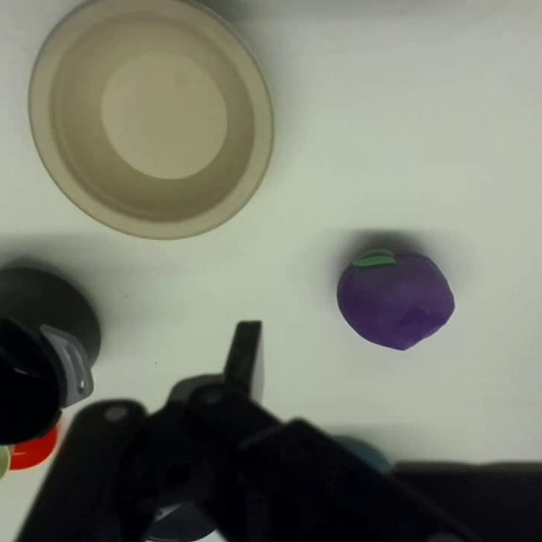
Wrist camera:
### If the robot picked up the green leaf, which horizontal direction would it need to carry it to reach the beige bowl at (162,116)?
Left.

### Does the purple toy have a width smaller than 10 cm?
Yes.

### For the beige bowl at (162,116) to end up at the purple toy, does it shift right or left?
Right.

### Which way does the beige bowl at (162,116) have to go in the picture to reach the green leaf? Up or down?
Down.

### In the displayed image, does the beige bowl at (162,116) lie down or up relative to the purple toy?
Up.

